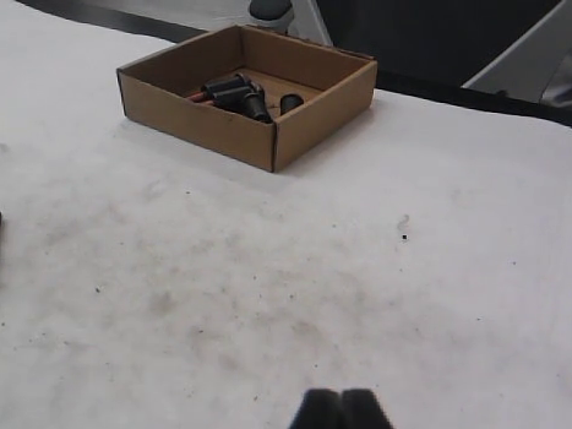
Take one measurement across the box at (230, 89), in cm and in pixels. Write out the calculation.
Actual size ≈ 17.8 cm
Endpoints: (134, 62), (347, 122)
Apparent size = sqrt((347 - 134)^2 + (122 - 62)^2) = 221 px
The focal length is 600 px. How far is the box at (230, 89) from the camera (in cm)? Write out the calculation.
Depth = focal length * actual size / apparent size = 600 * 17.8 / 221 = 48.3 cm
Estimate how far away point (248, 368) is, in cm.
29.8
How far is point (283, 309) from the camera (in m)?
0.332
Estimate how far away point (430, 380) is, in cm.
30.0
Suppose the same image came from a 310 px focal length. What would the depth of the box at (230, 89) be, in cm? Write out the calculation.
Depth = focal length * actual size / apparent size = 310 * 17.8 / 221 = 25.0 cm
